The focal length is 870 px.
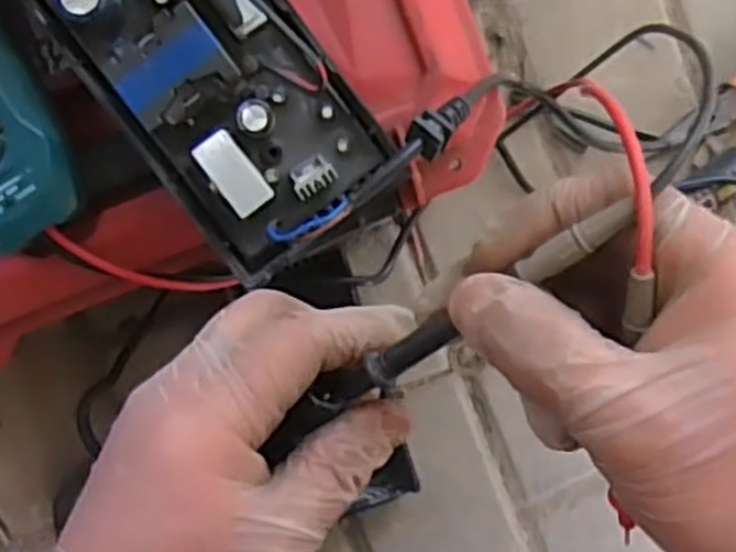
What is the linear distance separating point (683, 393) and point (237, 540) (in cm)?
12.1

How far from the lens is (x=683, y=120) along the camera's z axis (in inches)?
20.76

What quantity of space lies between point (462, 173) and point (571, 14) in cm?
20.4

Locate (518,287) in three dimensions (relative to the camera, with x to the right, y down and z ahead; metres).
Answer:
(0.039, 0.003, 0.227)

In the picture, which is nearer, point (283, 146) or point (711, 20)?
point (283, 146)

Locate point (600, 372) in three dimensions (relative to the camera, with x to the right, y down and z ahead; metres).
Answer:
(0.056, 0.023, 0.212)

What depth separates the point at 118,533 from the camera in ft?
0.758

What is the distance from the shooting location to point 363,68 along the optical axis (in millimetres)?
333

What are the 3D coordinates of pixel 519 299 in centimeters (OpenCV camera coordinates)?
(3.9, 0.6, 22.4)

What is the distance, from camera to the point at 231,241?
31.7 cm

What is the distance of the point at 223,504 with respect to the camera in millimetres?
232

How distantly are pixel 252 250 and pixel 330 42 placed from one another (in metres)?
0.086

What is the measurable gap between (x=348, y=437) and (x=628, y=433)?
88mm

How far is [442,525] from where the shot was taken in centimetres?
54.1

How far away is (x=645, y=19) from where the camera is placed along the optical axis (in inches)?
20.66

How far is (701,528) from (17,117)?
0.818 ft

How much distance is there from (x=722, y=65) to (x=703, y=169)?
0.216ft

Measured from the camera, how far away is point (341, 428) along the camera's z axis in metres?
0.263

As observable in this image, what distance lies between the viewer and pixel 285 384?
0.242 m
